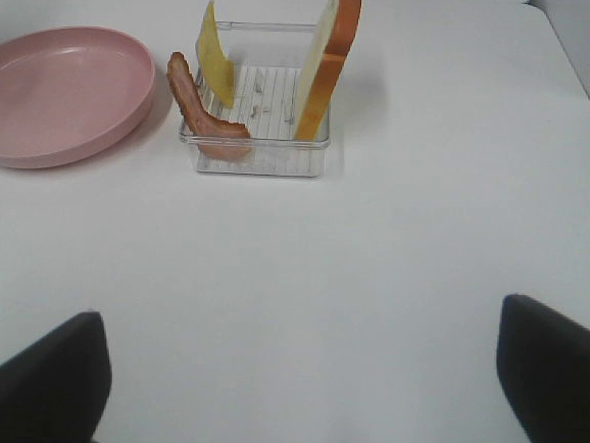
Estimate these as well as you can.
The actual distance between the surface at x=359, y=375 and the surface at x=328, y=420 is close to 0.038 m.
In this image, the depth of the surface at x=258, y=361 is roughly 0.367 m.
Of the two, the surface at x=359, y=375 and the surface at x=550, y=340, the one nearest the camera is the surface at x=550, y=340.
